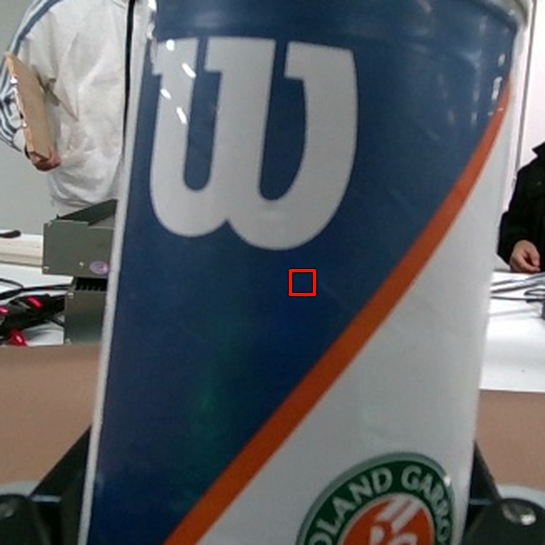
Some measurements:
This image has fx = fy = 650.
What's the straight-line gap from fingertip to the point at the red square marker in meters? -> 0.09m.
